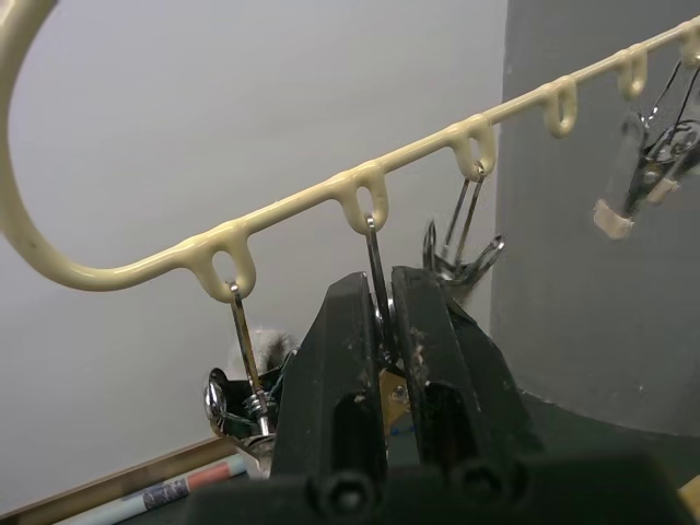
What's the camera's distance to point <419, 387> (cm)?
6.5

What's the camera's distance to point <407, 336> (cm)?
7.5

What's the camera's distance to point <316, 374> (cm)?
6.9

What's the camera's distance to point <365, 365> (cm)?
7.0

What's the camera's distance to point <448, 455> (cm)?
6.3

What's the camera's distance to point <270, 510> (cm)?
4.8

